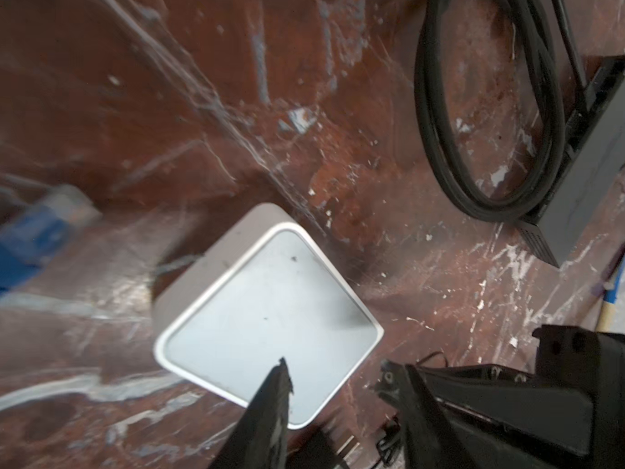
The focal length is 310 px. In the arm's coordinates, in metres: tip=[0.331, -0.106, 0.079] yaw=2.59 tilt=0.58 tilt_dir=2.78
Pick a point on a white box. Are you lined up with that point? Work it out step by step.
White box: pixel (262, 303)
Where the gripper would land: (280, 299)
Gap right in the picture ≈ -0.008 m
Gap up in the picture ≈ 0.001 m
Picture right, in the arm's axes = (cos(yaw), sin(yaw)) = (cos(2.59), sin(2.59)) = (-0.852, 0.524)
Picture up, in the arm's axes = (-sin(yaw), cos(yaw)) = (-0.524, -0.852)
Move = gap right * picture right + gap up * picture up = -0.008 * (-0.852, 0.524) + 0.001 * (-0.524, -0.852) = (0.006, -0.005) m
New position = tip + move = (0.331, -0.106) + (0.006, -0.005) = (0.337, -0.111) m
Length of the move = sqrt(0.006^2 + (-0.005)^2) = 0.008 m
Lined up (within 0.02 m)? 0.008 < 0.02, so yes
